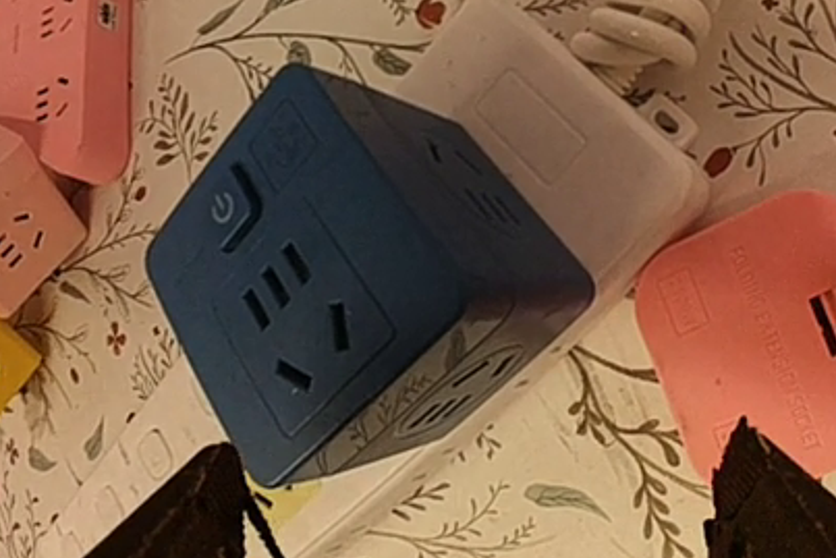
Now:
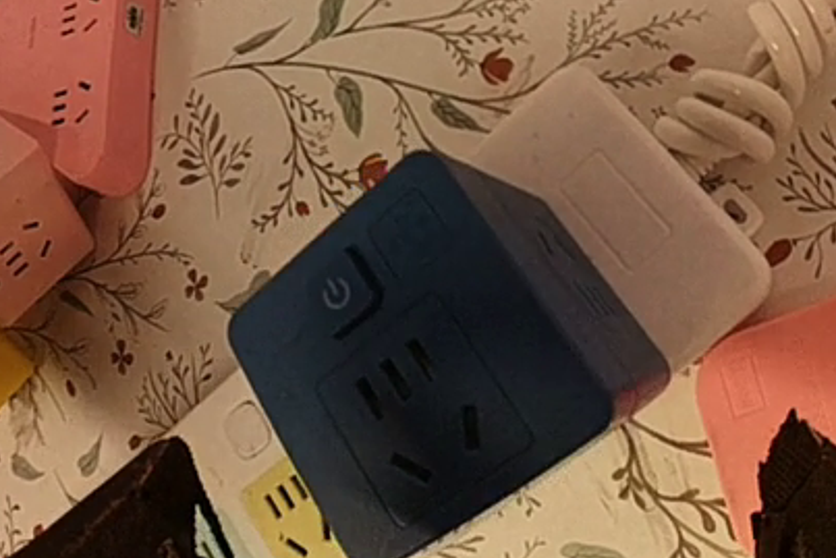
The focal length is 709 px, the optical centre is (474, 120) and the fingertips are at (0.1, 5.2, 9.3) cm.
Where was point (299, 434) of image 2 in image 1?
[203, 355]
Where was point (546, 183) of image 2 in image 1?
[463, 108]
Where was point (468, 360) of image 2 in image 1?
[333, 258]
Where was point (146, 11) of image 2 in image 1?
[118, 7]
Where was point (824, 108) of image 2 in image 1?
[754, 10]
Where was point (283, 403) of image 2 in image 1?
[189, 326]
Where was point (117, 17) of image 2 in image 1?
[89, 14]
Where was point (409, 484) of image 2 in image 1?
[293, 392]
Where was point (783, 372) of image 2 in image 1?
[725, 284]
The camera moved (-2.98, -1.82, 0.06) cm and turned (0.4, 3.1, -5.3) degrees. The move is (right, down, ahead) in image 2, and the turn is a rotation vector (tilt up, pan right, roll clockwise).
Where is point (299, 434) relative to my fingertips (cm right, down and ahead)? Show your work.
Same point in image 1: (203, 355)
Lens distortion: large, but it mostly cancels out here
Without the rotation = (203, 355) rotated by (-0.4, -3.1, 5.3) degrees = (136, 338)
Disparity in x = 136 - 299 = -163 px
Pixels from centre = 136 - 474 = -338 px
Depth = (focal length * move right - pixels from centre * move ahead) / disparity = (709 * (-2.98) - (-338) * 0.06) / (-163) = (-2112.82 - (-20.28)) / (-163) = -2092.54 / (-163) = 12.8 cm
Right of the camera ~ -3.5 cm
Down from the camera ~ 6.2 cm
Offset = (right, down, depth) - fingertips = (-3.5, 6.2, 12.8) - (0.1, 5.2, 9.3) = (-3.6, 1.0, 3.5) cm
Between the fingers? no
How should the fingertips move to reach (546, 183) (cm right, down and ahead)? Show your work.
Same point in image 1: (463, 108)
Lens distortion: small
Without the rotation = (463, 108) rotated by (-0.4, -3.1, 5.3) degrees = (426, 110)
Disparity in x = 426 - 546 = -120 px
Pixels from centre = 426 - 474 = -48 px
Depth = (focal length * move right - pixels from centre * move ahead) / disparity = (709 * (-2.98) - (-48) * 0.06) / (-120) = (-2112.82 - (-2.88)) / (-120) = -2109.94 / (-120) = 17.6 cm
Right of the camera = (x - centre x) * depth / focal length = (546 - 474) * 17.6 / 709 = 1.8 cm
Down from the camera = (y - centre y) * depth / focal length = (183 - 120) * 17.6 / 709 = 1.6 cm
Offset = (right, down, depth) - fingertips = (1.8, 1.6, 17.6) - (0.1, 5.2, 9.3) = (1.7, -3.6, 8.3) cm
Between the fingers? no
